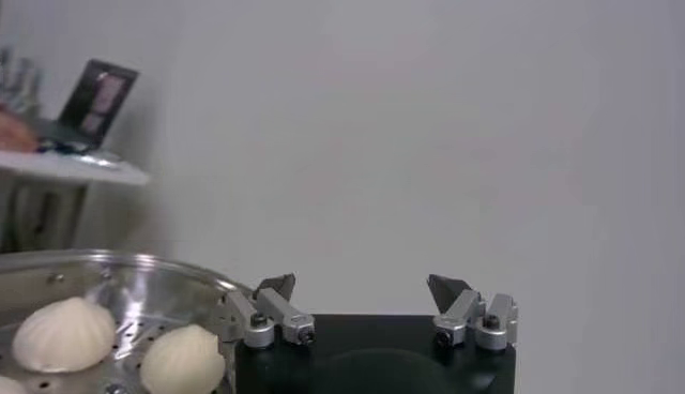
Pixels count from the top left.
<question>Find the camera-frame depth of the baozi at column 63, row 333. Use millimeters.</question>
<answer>316</answer>
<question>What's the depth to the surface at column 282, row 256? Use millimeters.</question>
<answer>639</answer>
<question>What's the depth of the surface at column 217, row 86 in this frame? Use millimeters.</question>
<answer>844</answer>
